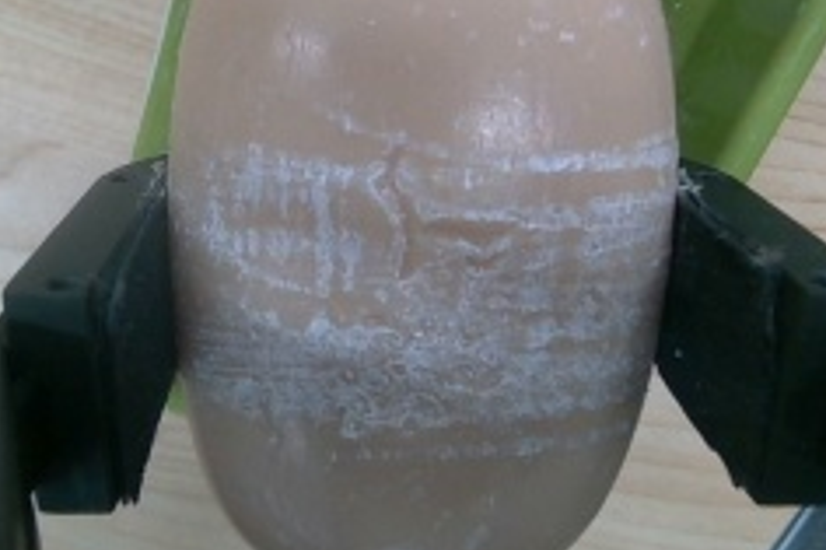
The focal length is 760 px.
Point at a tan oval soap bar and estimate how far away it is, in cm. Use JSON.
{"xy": [425, 138], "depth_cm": 6.4}
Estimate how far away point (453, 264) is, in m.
0.067
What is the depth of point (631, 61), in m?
0.069
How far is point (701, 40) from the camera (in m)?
0.134
